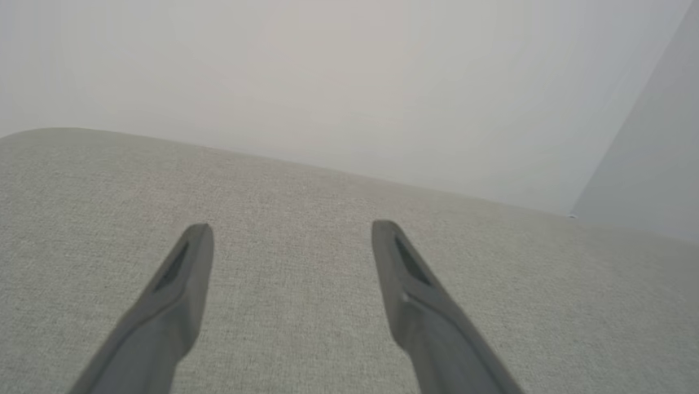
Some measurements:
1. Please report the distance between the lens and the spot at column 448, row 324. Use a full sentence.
The estimated depth of the spot at column 448, row 324 from the camera is 7.4 cm.
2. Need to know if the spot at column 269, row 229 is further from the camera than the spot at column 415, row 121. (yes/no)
no
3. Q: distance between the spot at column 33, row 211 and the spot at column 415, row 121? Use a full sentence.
The vector from the spot at column 33, row 211 to the spot at column 415, row 121 has a length of 57.7 cm.
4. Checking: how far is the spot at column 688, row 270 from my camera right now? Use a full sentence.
The depth of the spot at column 688, row 270 is 49.2 cm.
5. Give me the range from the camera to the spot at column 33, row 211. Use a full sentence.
From the lens, the spot at column 33, row 211 is about 28.7 cm away.
